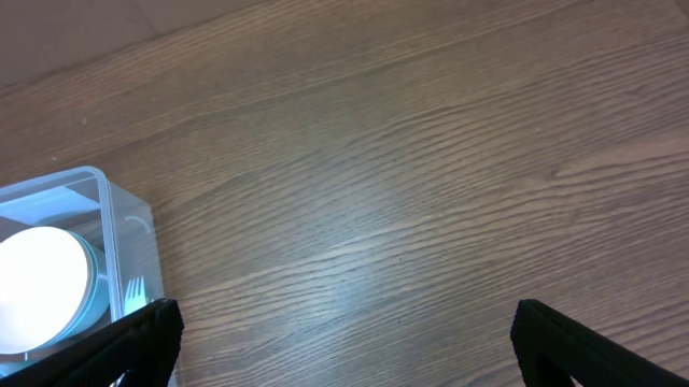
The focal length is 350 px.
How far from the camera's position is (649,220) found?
0.37 m

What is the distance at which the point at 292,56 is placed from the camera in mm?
478

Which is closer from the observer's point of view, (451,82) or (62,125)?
(451,82)

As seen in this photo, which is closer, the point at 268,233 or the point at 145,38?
the point at 268,233

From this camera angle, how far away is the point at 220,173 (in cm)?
43.3

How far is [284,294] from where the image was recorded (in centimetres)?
38.3

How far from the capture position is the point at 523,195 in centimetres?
39.2

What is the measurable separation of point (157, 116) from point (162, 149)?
52 millimetres

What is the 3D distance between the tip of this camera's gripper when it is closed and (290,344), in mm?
304

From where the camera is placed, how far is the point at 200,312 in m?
0.39

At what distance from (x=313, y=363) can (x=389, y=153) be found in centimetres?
24.9

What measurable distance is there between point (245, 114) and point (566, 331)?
1.444ft

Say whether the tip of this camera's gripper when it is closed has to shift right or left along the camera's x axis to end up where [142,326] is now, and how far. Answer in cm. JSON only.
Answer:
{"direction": "left", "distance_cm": 4.5}

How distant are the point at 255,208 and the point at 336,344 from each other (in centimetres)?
17.8

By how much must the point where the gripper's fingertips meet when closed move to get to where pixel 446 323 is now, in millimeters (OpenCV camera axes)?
(108, 101, 265)

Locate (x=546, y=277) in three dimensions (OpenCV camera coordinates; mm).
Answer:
(215, 90, 364)

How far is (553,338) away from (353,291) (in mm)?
312

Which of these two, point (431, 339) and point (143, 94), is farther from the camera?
point (143, 94)

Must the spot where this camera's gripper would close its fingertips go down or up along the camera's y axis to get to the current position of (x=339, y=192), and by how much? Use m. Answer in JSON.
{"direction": "up", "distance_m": 0.034}

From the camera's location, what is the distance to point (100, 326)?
38.5cm

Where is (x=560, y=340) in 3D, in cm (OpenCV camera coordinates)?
(4.7, 3.2, 7.4)

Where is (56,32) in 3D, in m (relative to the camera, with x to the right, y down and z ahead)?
(-0.374, -0.209, 0.454)

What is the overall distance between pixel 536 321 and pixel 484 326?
30.8 centimetres

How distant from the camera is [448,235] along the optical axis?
38.6 centimetres

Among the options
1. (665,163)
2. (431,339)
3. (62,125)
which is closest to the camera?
(431,339)

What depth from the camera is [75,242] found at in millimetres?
351

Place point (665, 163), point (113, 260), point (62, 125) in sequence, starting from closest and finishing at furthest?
point (113, 260) → point (665, 163) → point (62, 125)
